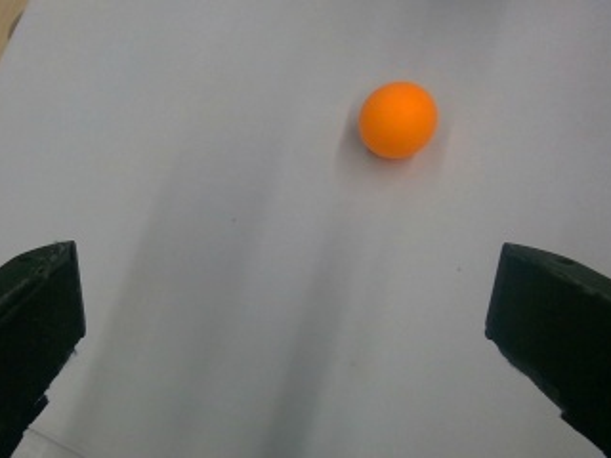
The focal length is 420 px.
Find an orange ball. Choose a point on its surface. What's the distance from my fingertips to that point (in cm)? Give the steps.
Where the fingertips would meet: pixel (283, 256), depth ≈ 11.4 cm
Orange ball: pixel (398, 117), depth ≈ 20.9 cm
Ahead = object depth - fingertip depth = 20.9 - 11.4 = 9.5 cm
Right of the fingertips ≈ 6.6 cm
Down from the fingertips ≈ -6.4 cm
Total distance = √(ahead² + right² + down²) = √(9.5² + 6.6² + (-6.4)²) = 13.2 cm
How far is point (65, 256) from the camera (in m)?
0.08
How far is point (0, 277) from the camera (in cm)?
7.1
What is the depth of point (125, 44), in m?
0.32
